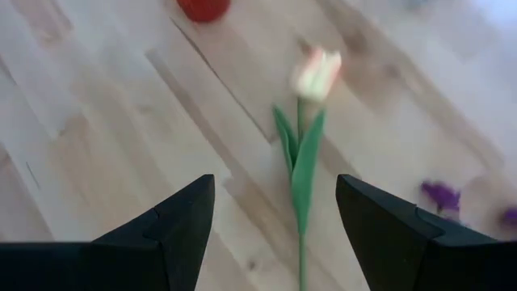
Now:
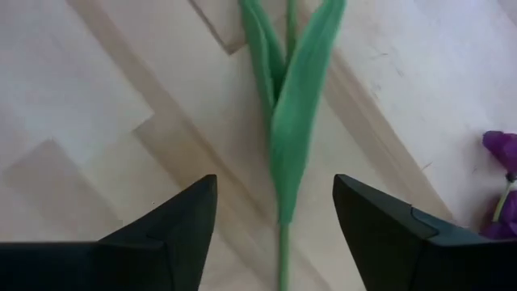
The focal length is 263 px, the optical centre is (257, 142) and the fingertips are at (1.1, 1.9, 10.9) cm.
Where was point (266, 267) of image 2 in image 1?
[294, 264]
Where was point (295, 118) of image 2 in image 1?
[303, 173]
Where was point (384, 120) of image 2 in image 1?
[358, 176]
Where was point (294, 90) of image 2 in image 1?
[302, 162]
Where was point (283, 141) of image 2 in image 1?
[298, 185]
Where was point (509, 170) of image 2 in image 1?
[439, 204]
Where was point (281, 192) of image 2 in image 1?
[299, 215]
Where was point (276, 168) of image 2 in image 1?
[295, 202]
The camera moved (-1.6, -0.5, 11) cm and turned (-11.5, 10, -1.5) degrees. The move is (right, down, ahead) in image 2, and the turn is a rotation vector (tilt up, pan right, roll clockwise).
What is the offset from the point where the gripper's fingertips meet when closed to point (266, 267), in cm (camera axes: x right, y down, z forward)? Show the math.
In image 1: (294, 264)
Lens distortion: small
Corrected for the turn = (294, 264) rotated by (11.5, -10, 1.5) degrees = (244, 204)
Shift in y = 204 - 267 = -63 px
Pixels from centre = 204 - 142 = 62 px
Depth = (focal length * move down - pixels from centre * move ahead) / shift = (263 * (-0.5) - 62 * 11) / (-63) = (-131.5 - 682) / (-63) = -813.5 / (-63) = 12.9 cm
Right of the camera = (x - centre x) * depth / focal length = (266 - 257) * 12.9 / 263 = 0.4 cm
Down from the camera = (y - centre y) * depth / focal length = (267 - 142) * 12.9 / 263 = 6.1 cm
Offset = (right, down, depth) - fingertips = (0.4, 6.1, 12.9) - (1.1, 1.9, 10.9) = (-0.7, 4.2, 2.0) cm
If I closed now, would that point be between the fingertips? no
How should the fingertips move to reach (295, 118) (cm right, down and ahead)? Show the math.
In image 1: (303, 173)
Lens distortion: small
Corrected for the turn = (303, 173) rotated by (11.5, -10, 1.5) degrees = (256, 120)
Shift in x = 256 - 295 = -39 px
Pixels from centre = 256 - 257 = -1 px
Depth = (focal length * move right - pixels from centre * move ahead) / shift = (263 * (-1.6) - (-1) * 11) / (-39) = (-420.8 - (-11)) / (-39) = -409.8 / (-39) = 10.5 cm
Right of the camera = (x - centre x) * depth / focal length = (295 - 257) * 10.5 / 263 = 1.5 cm
Down from the camera = (y - centre y) * depth / focal length = (118 - 142) * 10.5 / 263 = -1.0 cm
Offset = (right, down, depth) - fingertips = (1.5, -1.0, 10.5) - (1.1, 1.9, 10.9) = (0.4, -2.9, -0.4) cm
If I closed now, would that point be between the fingertips? no
